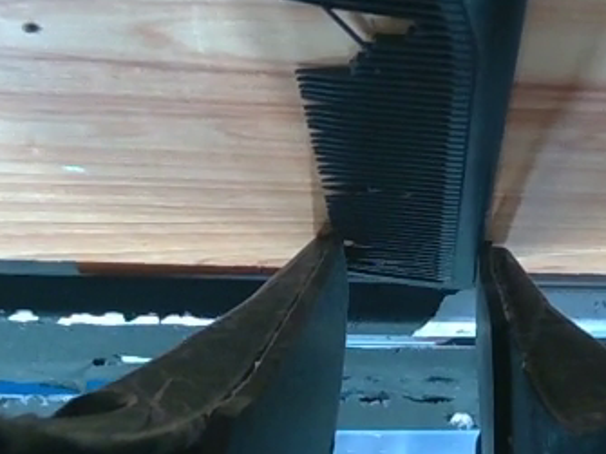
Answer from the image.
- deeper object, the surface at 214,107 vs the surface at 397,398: the surface at 397,398
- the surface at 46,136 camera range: 12.1 centimeters
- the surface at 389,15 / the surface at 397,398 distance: 18.4 centimeters
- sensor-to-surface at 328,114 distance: 10.8 centimeters
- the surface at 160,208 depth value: 14.1 centimeters
